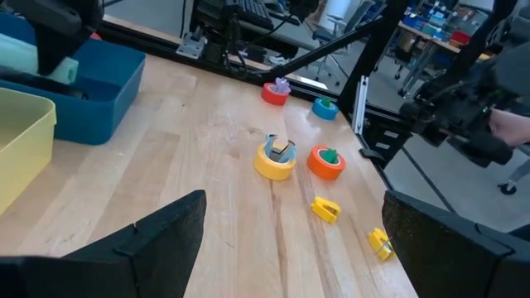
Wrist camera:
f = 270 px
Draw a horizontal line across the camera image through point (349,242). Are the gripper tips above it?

Yes.

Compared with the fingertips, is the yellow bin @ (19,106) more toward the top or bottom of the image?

The yellow bin @ (19,106) is closer to the top edge than the fingertips.

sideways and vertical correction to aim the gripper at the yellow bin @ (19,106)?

27 cm left and 1 cm up.

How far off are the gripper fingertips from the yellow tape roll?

It's 28 cm.

